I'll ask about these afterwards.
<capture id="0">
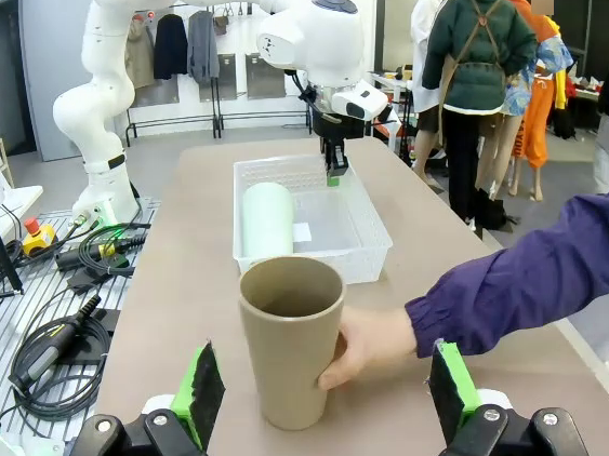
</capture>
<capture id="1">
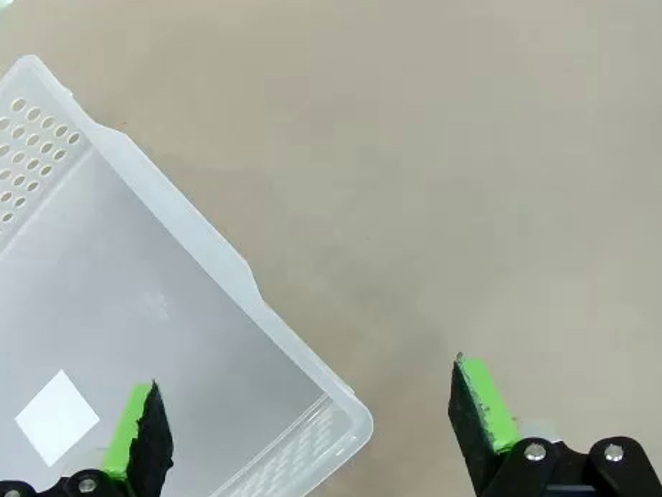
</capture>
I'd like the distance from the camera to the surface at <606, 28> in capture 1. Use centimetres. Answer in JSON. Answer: {"value_cm": 24.4}
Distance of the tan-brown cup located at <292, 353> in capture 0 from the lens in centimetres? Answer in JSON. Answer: {"value_cm": 29.4}
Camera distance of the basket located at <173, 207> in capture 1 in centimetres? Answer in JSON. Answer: {"value_cm": 18.2}
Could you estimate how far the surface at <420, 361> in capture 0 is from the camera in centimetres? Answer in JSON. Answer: {"value_cm": 43.0}
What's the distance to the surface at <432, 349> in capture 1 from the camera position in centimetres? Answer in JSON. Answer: {"value_cm": 23.7}
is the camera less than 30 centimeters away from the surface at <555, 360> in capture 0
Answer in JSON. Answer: {"value": false}
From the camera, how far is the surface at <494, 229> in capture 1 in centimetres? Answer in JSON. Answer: {"value_cm": 24.0}
